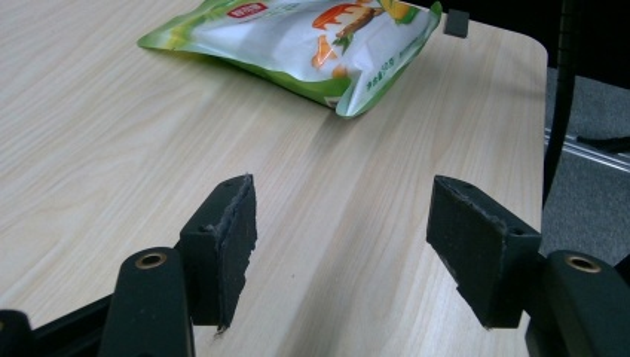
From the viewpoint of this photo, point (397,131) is 22.0 cm away.
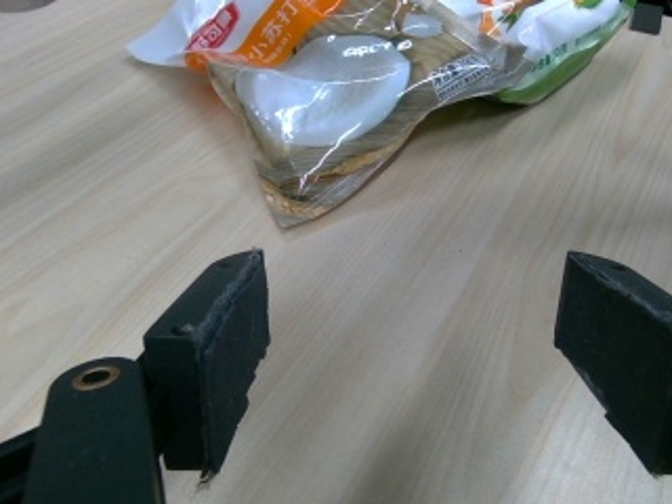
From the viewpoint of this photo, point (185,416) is 7.0 cm away.
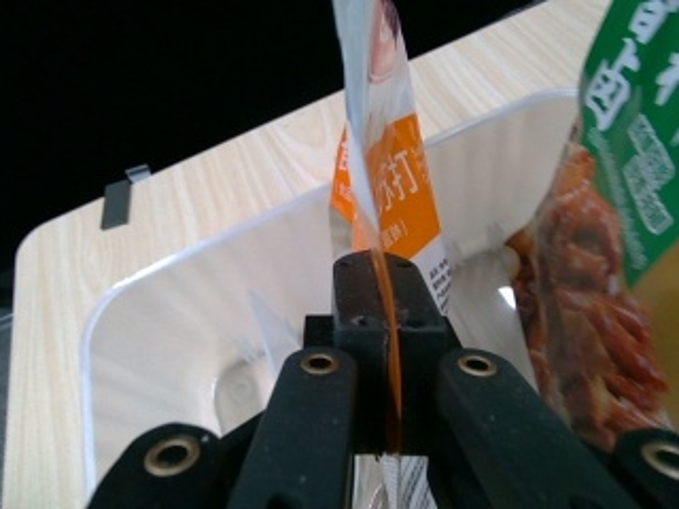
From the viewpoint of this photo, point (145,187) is 35.6 cm away.
